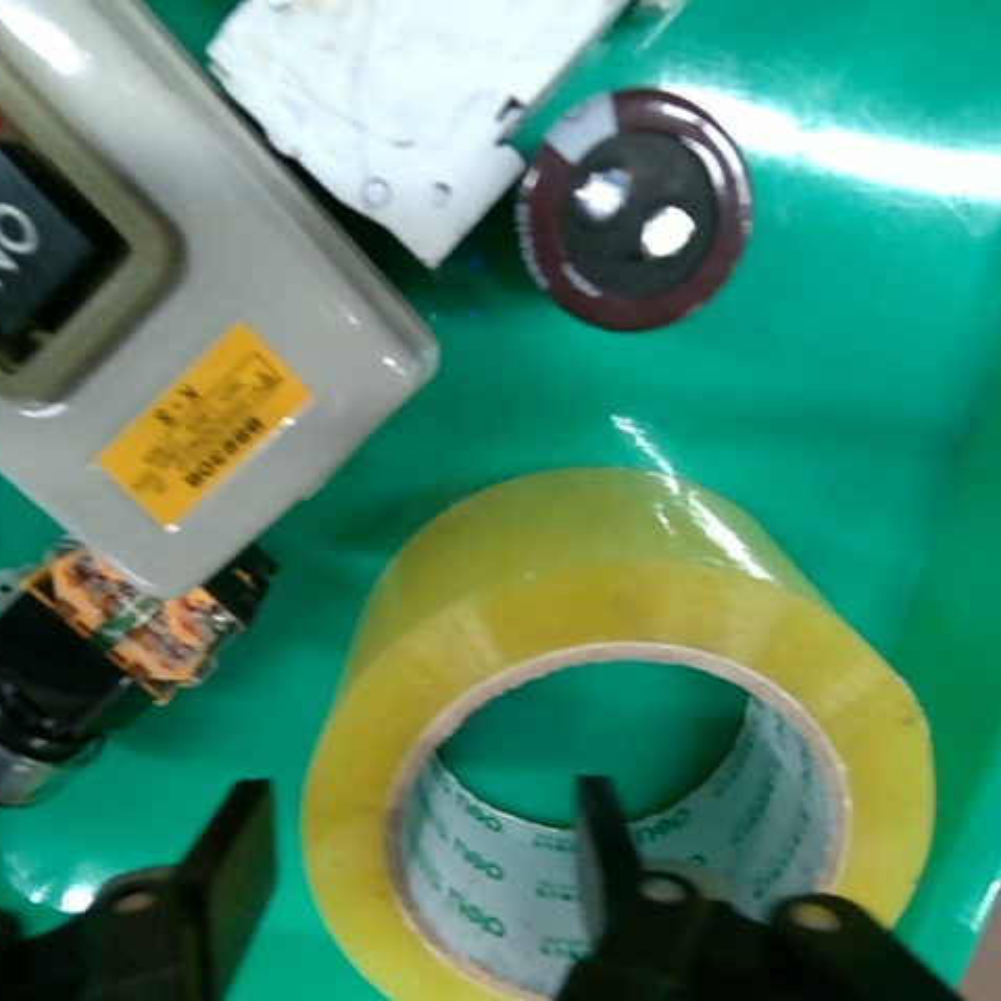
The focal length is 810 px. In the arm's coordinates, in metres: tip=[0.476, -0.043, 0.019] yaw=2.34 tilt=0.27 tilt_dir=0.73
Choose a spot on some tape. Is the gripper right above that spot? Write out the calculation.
Tape: pixel (568, 568)
Spot straight below the gripper: (425, 815)
Error right in the picture ≈ 0.026 m
Error up in the picture ≈ 0.064 m
Picture right, in the arm's axes = (cos(yaw), sin(yaw)) = (cos(2.34), sin(2.34)) = (-0.696, 0.718)
Picture up, in the arm's axes = (-sin(yaw), cos(yaw)) = (-0.718, -0.696)
Move = error right × picture right + error up × picture up = 0.026 × (-0.696, 0.718) + 0.064 × (-0.718, -0.696) = (-0.064, -0.026) m
Goal = tip + move = (0.476, -0.043) + (-0.064, -0.026) = (0.412, -0.069) m
Distance to move = √((-0.064)² + (-0.026)²) = 0.069 m
Lined up (within 0.02 m)? 0.069 ≥ 0.02, so no
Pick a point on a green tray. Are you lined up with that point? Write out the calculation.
Green tray: pixel (908, 376)
Spot straight below the gripper: (425, 815)
Error right in the picture ≈ 0.098 m
Error up in the picture ≈ 0.084 m
Picture right, in the arm's axes = (cos(yaw), sin(yaw)) = (cos(2.34), sin(2.34)) = (-0.696, 0.718)
Picture up, in the arm's axes = (-sin(yaw), cos(yaw)) = (-0.718, -0.696)
Move = error right × picture right + error up × picture up = 0.098 × (-0.696, 0.718) + 0.084 × (-0.718, -0.696) = (-0.129, 0.012) m
Goal = tip + move = (0.476, -0.043) + (-0.129, 0.012) = (0.347, -0.031) m
Distance to move = √((-0.129)² + 0.012²) = 0.130 m
Lined up (within 0.02 m)? 0.130 ≥ 0.02, so no
